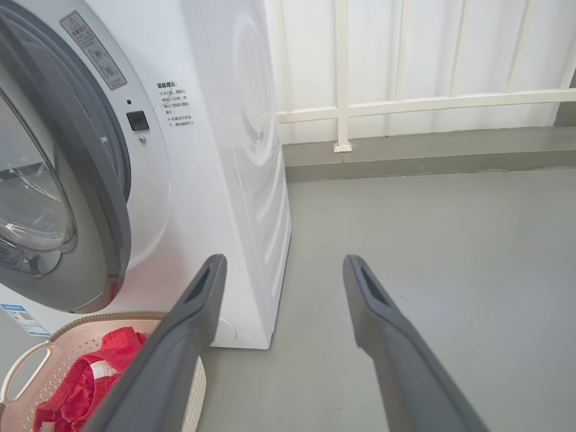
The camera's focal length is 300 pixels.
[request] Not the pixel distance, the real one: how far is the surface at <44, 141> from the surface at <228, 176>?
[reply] Around 187 mm
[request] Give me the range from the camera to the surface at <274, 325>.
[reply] Around 582 mm
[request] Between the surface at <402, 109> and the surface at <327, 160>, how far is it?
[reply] Around 315 mm
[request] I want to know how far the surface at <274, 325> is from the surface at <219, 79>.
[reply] Around 456 mm
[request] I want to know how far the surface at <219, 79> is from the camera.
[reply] Around 339 mm
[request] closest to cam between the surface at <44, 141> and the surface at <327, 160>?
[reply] The surface at <44, 141>
